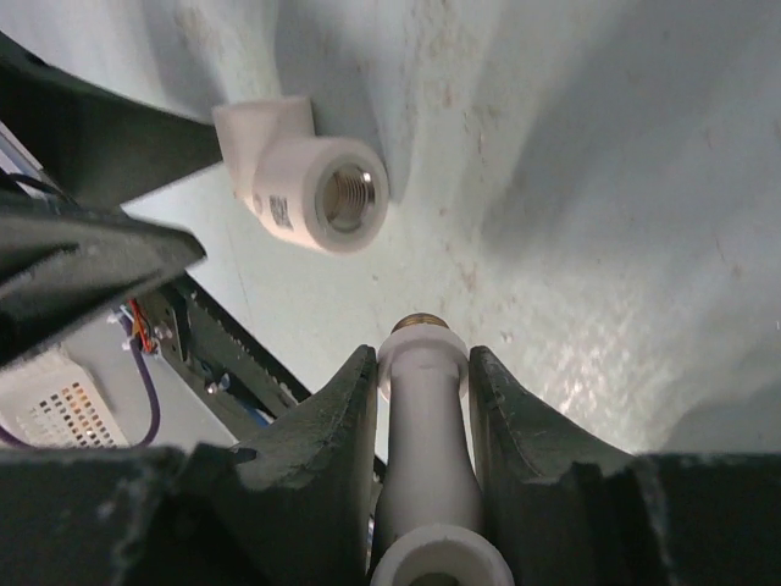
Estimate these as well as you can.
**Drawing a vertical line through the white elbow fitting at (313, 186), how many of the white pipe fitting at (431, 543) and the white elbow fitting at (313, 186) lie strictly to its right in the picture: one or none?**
one

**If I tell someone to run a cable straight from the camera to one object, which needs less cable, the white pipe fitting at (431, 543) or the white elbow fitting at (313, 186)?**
the white pipe fitting

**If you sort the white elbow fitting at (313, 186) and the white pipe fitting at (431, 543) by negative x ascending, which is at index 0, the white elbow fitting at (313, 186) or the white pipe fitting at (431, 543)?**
the white pipe fitting

